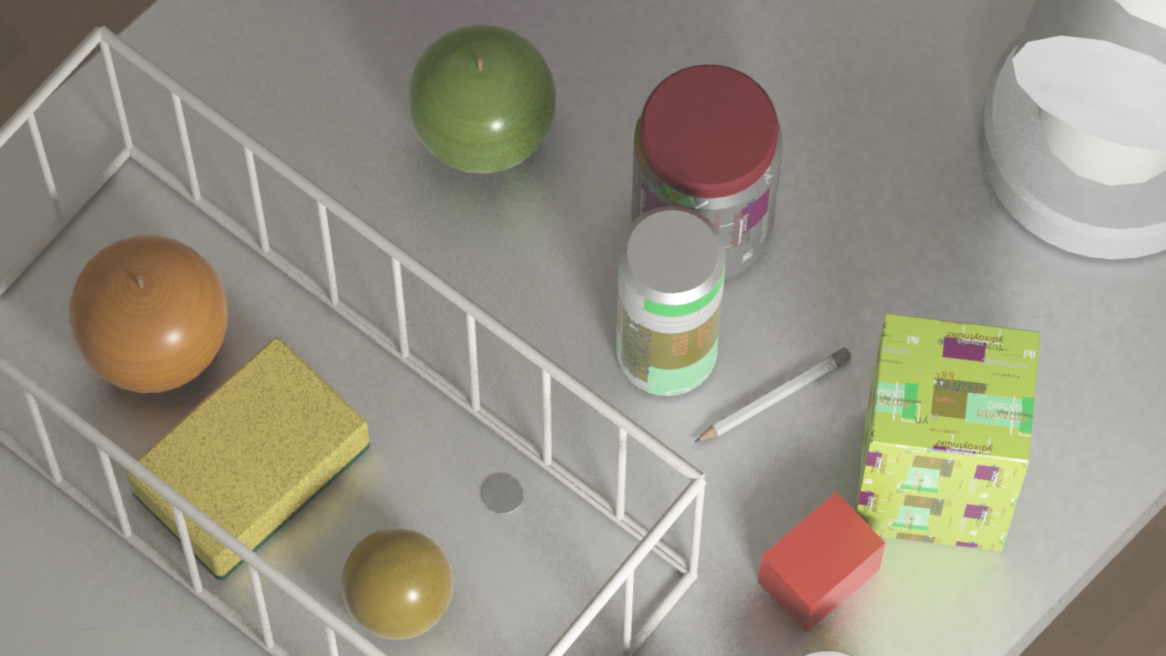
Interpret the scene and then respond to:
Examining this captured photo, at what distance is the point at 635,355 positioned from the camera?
2.082 meters

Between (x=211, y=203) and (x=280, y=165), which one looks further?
(x=211, y=203)

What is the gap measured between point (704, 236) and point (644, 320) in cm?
5.5

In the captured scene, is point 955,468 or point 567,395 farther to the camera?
point 567,395

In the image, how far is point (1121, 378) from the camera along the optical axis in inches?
83.76

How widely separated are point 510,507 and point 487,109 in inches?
8.15

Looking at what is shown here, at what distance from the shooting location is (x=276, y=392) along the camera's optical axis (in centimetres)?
208.7

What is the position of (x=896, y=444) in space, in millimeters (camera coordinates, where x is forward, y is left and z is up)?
(1970, -152, -57)

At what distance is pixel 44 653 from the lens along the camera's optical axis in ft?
6.791

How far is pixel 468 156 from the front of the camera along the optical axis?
2124mm

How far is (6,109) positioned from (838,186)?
968mm

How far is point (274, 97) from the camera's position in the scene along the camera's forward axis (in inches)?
86.10

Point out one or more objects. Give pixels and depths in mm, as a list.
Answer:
- pencil [776,394]: 2116 mm
- can [670,300]: 2001 mm

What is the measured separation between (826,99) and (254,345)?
1.101 ft

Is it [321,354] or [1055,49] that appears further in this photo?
[321,354]

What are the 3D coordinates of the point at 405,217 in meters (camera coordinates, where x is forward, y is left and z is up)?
(2.161, 0.095, 0.059)

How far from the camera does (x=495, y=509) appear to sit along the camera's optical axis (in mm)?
2097

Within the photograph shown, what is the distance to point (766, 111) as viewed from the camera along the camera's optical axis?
205.1 cm
